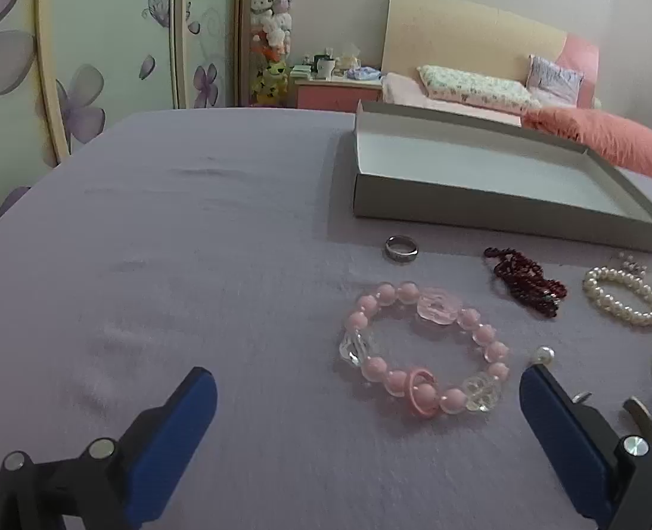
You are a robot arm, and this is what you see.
From the lens, the surface at (x=341, y=315) is about 196 millimeters away.
Measured from the camera, the farther of the surface at (x=242, y=294) and the surface at (x=501, y=415) is the surface at (x=242, y=294).
Between the surface at (x=315, y=290) and the surface at (x=102, y=95), the more distant from the lens is the surface at (x=102, y=95).
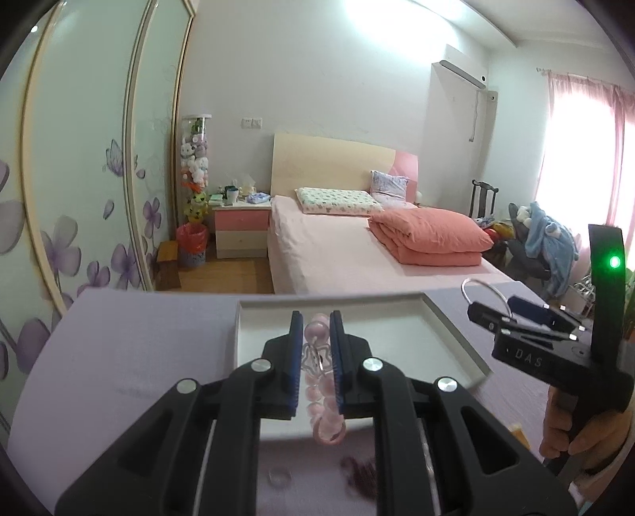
From the lens, the surface at (x=201, y=81) is about 1500 millimeters away.
Measured from the camera, the farther of the surface at (x=243, y=151) and the surface at (x=298, y=283) is the surface at (x=243, y=151).
Between the surface at (x=335, y=343) and the surface at (x=287, y=151), the more distant from the lens is the surface at (x=287, y=151).
